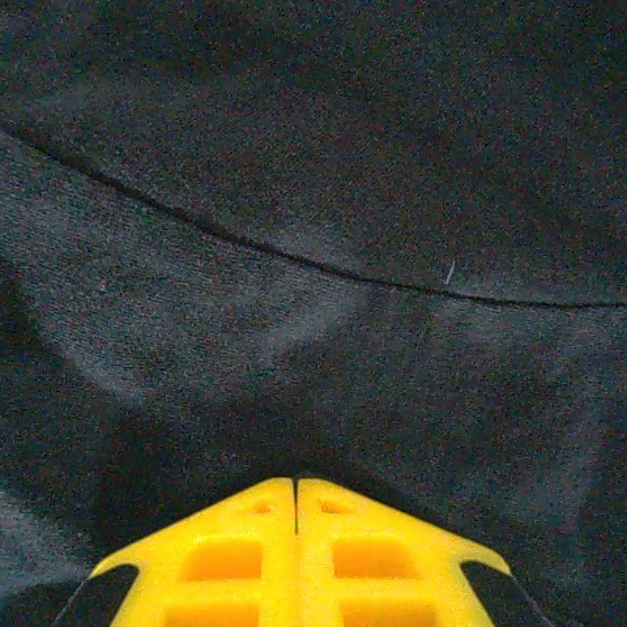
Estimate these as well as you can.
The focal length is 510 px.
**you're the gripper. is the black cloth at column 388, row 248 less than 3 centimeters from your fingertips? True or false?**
False

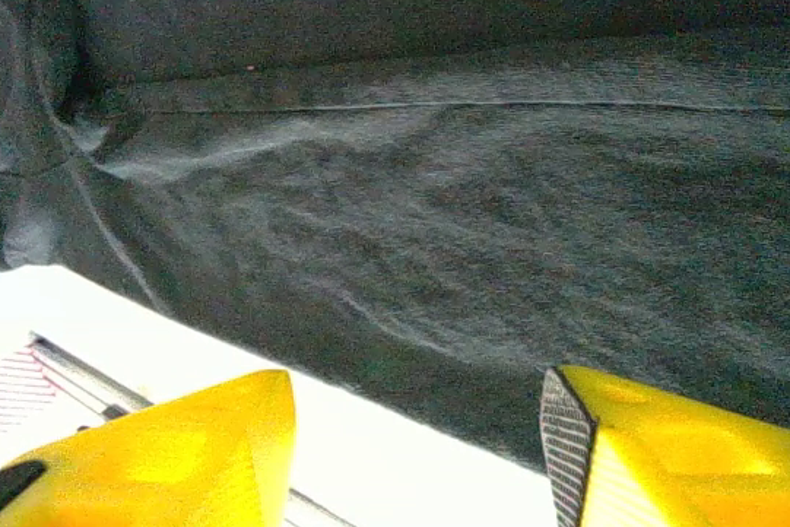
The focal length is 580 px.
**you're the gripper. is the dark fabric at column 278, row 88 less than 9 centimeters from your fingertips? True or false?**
False

